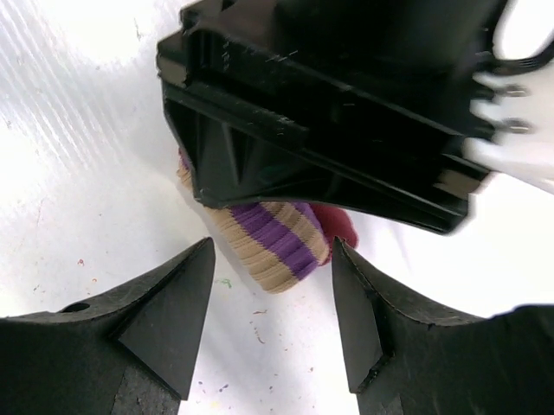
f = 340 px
measured depth of the spot at (313, 303) = 0.233 meters
depth at the spot at (278, 28) = 0.087 meters
distance between the spot at (278, 28) and the spot at (536, 197) = 0.343 meters
depth reading for the spot at (536, 197) = 0.325 meters
further back: the spot at (144, 120) or the spot at (28, 350) = the spot at (144, 120)
measured depth of the spot at (482, 274) = 0.305 meters
